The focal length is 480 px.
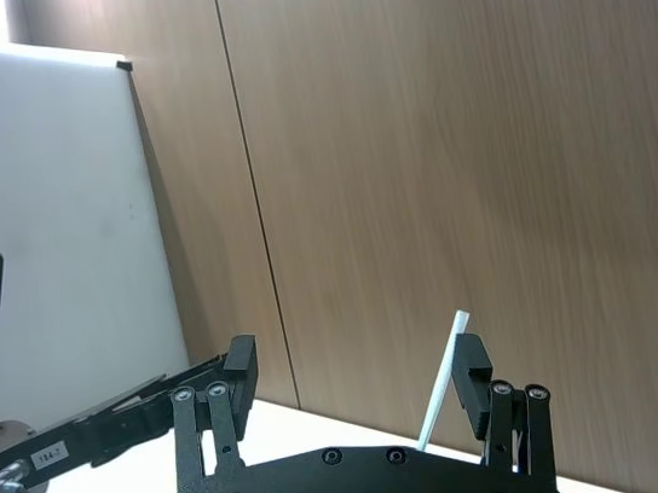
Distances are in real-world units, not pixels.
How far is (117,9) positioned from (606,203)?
0.83 m

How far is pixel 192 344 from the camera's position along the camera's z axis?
0.90 m

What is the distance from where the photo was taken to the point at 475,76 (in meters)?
0.40

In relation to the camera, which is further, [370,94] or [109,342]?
[109,342]

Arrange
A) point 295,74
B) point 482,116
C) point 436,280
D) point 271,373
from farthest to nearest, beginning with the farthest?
point 271,373
point 295,74
point 436,280
point 482,116

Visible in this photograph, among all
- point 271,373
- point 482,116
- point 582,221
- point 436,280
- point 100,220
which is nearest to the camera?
point 582,221

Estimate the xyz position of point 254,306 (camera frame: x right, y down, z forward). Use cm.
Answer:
(-11.2, 9.0, 71.3)

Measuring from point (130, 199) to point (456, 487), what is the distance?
842 millimetres

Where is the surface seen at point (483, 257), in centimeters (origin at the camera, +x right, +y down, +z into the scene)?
(13.6, 1.0, 42.2)

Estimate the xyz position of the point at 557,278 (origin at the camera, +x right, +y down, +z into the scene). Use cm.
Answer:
(18.1, 2.6, 38.0)

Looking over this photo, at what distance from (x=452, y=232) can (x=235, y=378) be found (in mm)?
322

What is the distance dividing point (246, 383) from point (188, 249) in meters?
0.71

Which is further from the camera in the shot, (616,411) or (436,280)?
(436,280)

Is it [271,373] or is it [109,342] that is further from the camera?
[109,342]

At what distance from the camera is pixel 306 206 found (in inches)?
22.80

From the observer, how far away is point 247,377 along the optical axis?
157 mm

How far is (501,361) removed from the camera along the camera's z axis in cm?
43.1

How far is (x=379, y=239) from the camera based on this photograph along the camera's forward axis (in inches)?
19.82

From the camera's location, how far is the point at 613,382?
0.37 meters

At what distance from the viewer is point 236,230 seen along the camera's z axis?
2.310 feet

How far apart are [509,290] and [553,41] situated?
198 mm

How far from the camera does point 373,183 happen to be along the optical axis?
1.630ft
